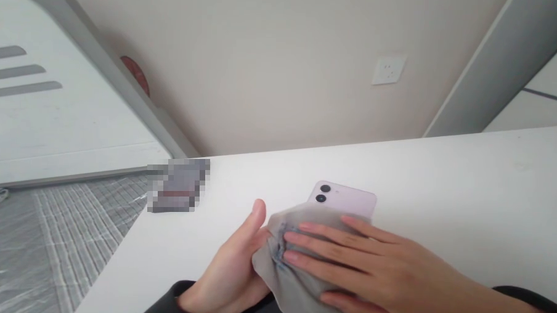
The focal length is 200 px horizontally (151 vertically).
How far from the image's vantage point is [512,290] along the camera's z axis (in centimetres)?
14.1

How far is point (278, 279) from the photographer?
0.167 meters

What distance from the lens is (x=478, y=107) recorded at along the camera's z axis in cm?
64.6

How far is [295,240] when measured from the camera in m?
0.179

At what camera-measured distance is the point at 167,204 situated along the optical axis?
355 millimetres

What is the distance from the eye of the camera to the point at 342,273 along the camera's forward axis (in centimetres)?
14.6

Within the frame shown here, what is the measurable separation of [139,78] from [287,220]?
0.728 metres

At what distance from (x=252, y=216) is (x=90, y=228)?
666 millimetres

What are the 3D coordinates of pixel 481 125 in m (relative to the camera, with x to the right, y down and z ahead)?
(0.672, -0.131, 0.652)

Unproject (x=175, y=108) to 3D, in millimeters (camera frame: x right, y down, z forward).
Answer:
(-352, -213, 715)

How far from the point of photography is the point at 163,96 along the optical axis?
2.244ft

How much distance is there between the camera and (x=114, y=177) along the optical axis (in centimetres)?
74.5

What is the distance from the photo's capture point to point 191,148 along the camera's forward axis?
79.2 centimetres

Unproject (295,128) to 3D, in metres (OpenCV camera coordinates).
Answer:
(0.072, -0.144, 0.816)

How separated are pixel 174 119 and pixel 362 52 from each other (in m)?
0.683
